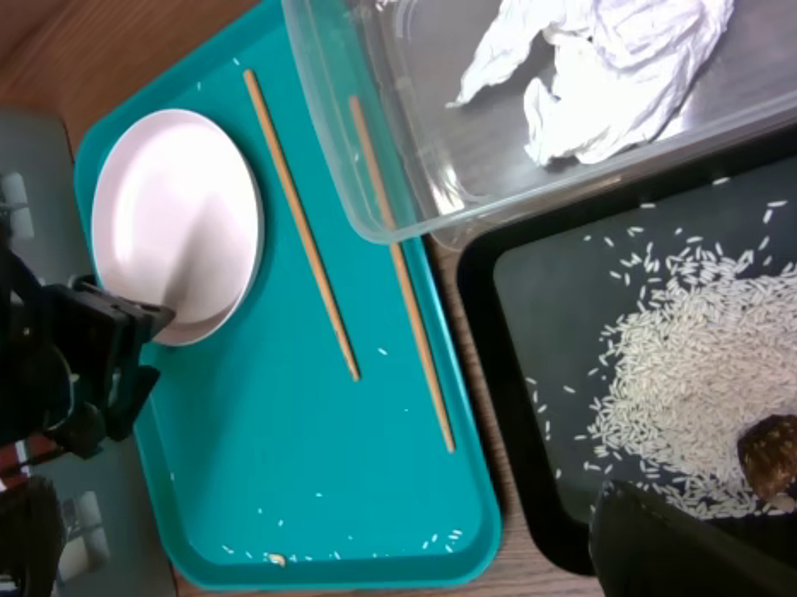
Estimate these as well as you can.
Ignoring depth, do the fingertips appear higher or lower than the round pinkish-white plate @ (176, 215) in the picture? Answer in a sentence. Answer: The fingertips are lower in the picture.
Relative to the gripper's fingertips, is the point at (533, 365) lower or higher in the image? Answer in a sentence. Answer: The point at (533, 365) is higher in the image.
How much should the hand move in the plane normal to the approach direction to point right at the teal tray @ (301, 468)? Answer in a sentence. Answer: Move the gripper 1.9 centimetres left and 21.3 centimetres down.
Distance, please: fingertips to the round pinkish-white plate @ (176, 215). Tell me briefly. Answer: Looks like 40.2 centimetres.
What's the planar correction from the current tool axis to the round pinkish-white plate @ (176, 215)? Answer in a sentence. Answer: It's 12.6 centimetres left and 5.3 centimetres down.
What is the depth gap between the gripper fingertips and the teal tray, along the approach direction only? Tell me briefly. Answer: 25.6 centimetres.
